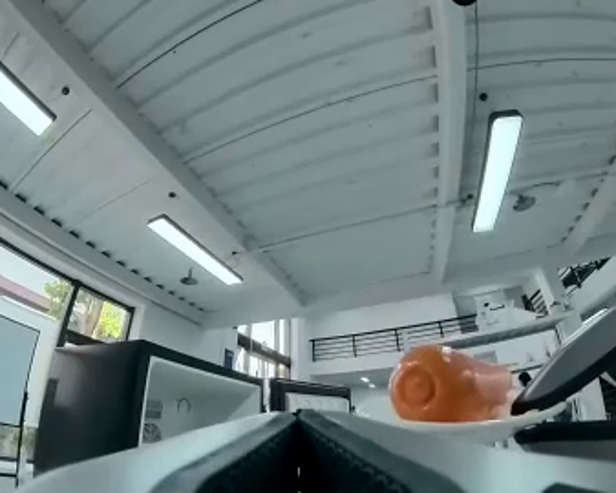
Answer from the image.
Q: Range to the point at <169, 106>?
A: 163 cm.
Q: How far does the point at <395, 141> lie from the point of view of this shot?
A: 197 cm.
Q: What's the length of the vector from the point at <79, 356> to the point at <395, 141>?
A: 214 cm.
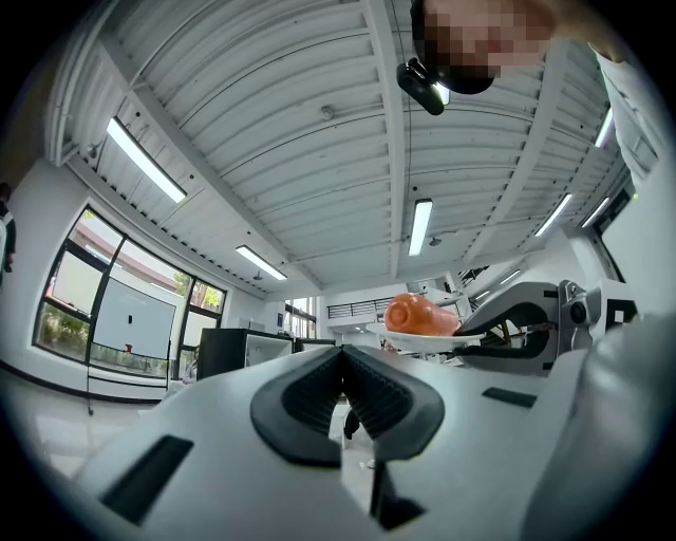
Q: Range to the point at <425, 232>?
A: 201 cm.
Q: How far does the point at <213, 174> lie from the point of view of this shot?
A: 136 cm.
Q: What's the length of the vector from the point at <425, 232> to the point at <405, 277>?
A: 191 cm.
